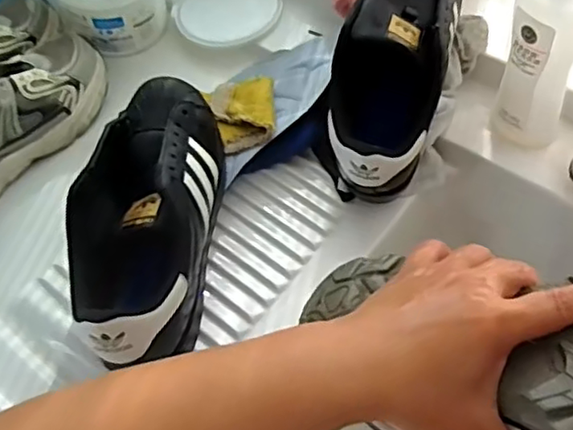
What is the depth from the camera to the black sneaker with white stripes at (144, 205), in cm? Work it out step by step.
Opposite edges: (164, 76), (115, 368)
Actual size across the line of sight ≈ 24.6 cm
Size in pixels = √((164 - 115)² + (368 - 76)²) = 296 px
Focal length ≈ 630 px
Depth = focal length · actual size / size in pixels = 630 · 24.6 / 296 = 52.4 cm
